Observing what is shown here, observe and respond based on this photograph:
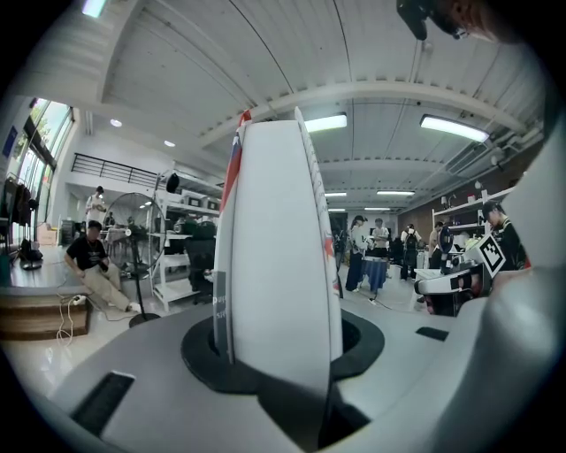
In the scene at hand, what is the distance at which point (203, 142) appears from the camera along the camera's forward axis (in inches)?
80.49

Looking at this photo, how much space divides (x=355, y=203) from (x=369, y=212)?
779 mm

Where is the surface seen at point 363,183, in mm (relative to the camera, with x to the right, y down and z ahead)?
(2630, -1448, 3843)

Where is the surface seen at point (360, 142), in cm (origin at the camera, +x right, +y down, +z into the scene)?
(149.3, -162.7, 208.3)

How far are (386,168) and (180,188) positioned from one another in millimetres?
4502

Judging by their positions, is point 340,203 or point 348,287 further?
point 340,203

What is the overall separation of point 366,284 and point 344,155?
9.633 ft

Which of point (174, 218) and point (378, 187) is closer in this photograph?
point (174, 218)

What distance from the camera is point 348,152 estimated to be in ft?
8.095

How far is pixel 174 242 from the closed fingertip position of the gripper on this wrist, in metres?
2.871

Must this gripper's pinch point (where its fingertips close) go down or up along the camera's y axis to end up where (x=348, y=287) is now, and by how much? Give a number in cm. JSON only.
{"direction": "down", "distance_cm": 115.3}

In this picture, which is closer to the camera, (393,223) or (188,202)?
(188,202)

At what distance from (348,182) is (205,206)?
13.244 feet

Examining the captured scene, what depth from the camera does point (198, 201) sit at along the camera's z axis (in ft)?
6.423

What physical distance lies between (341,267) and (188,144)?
5390 mm

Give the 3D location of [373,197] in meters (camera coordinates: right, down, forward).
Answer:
(3.751, -1.244, 4.790)

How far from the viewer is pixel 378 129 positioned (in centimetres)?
164.3

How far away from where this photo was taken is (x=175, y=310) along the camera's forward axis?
1.360 meters

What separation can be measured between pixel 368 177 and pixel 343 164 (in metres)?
1.185

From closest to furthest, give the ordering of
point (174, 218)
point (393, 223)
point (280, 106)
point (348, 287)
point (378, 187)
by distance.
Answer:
point (280, 106)
point (174, 218)
point (348, 287)
point (378, 187)
point (393, 223)

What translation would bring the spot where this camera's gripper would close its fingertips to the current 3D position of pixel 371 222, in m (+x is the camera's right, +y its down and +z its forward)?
(3.981, -0.300, 5.181)

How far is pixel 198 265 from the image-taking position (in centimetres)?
161.0

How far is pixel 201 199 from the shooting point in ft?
6.589

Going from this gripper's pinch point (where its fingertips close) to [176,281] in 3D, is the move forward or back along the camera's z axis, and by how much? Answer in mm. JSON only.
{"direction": "forward", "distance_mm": 1771}

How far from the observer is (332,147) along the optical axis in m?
2.381

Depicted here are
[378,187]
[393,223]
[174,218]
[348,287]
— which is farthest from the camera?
[393,223]

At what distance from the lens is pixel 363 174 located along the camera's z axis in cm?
328.7
